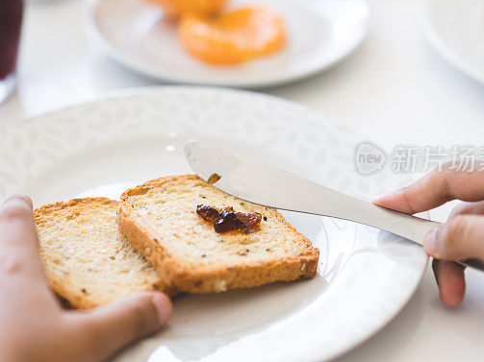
Seen from the camera, the white plate with oranges at pixel x=222, y=12 lies at a depth of 79 centimeters.
Between the slice of toast at pixel x=207, y=248 and the butter knife at pixel x=306, y=195, the distance is 6 centimeters.
The depth of the butter knife at pixel x=306, y=195 is 56 centimeters.
Along the optical axis, point x=207, y=128 lies beyond the slice of toast at pixel x=207, y=248 by 10 centimeters.
The estimated distance from the white plate with oranges at pixel x=222, y=12 to point x=394, y=203 is 28 centimeters.
